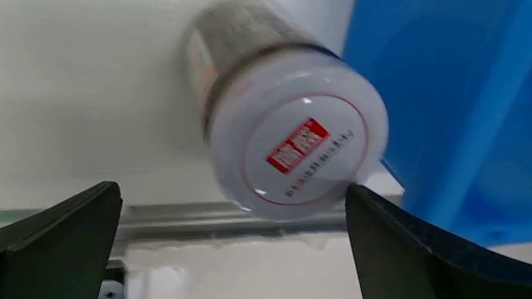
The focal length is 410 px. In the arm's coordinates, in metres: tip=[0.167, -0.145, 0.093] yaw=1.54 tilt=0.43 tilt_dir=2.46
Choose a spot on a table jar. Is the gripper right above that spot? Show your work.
Table jar: pixel (284, 138)
Going straight down, the gripper lands at: (230, 192)
Error right in the picture: about 0.015 m
Error up in the picture: about 0.026 m
Picture right, in the arm's axes = (cos(yaw), sin(yaw)) = (cos(1.54), sin(1.54)) = (0.031, 1.000)
Picture up, in the arm's axes = (-sin(yaw), cos(yaw)) = (-1.000, 0.031)
Move = error right * picture right + error up * picture up = 0.015 * (0.031, 1.000) + 0.026 * (-1.000, 0.031) = (-0.026, 0.016) m
Goal = tip + move = (0.167, -0.145) + (-0.026, 0.016) = (0.141, -0.129) m
Distance to move = sqrt((-0.026)^2 + 0.016^2) = 0.031 m
Lined up (within 0.02 m)? 0.031 >= 0.02, so no
